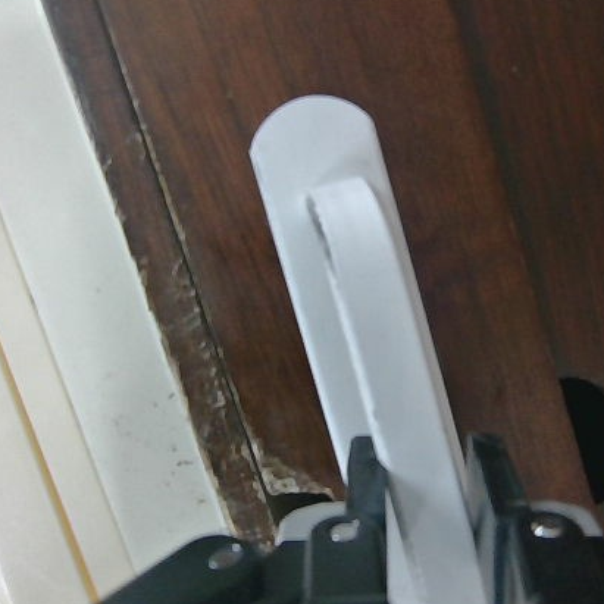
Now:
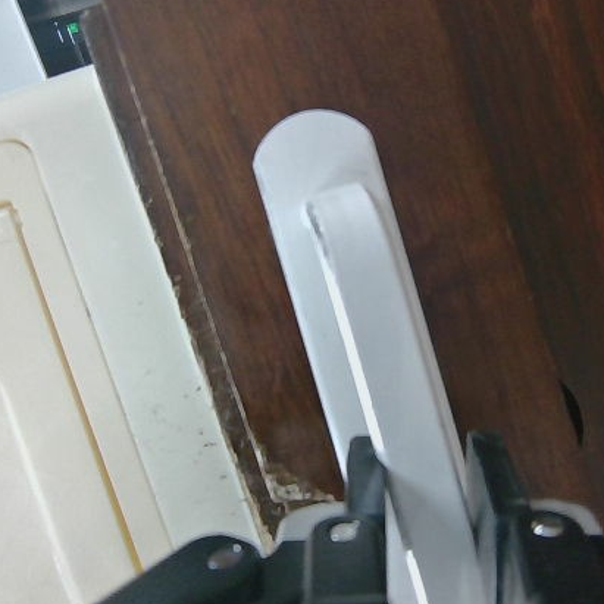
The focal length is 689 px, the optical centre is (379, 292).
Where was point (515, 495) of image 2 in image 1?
on the gripper
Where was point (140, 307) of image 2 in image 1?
[98, 296]
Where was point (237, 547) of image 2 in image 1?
on the gripper
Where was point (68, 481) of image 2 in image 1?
[10, 506]
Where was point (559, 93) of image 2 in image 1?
out of view
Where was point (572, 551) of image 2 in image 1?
on the gripper
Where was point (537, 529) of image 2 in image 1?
on the gripper
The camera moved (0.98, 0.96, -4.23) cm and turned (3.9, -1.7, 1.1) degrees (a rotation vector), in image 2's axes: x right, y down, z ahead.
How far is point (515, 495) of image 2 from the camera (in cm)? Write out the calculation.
Same point in image 1: it moves with the camera, so can't triangulate
Depth by eye ≈ 12.3 cm
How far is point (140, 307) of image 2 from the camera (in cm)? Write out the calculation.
Same point in image 1: (98, 296)
Lens distortion: small
With the camera's turn undone = (98, 296) rotated by (-3.9, 1.7, -1.1) degrees = (121, 348)
Parallax in y = 348 − 307 = 41 px
Pixels from centre = 348 − 292 = 56 px
Depth = (focal length × move down − pixels from centre × move ahead) / parallax = (689 × 0.96 − 56 × (-4.23)) / 41 = (661.44 − (-236.88)) / 41 = 898.32 / 41 = 21.9 cm
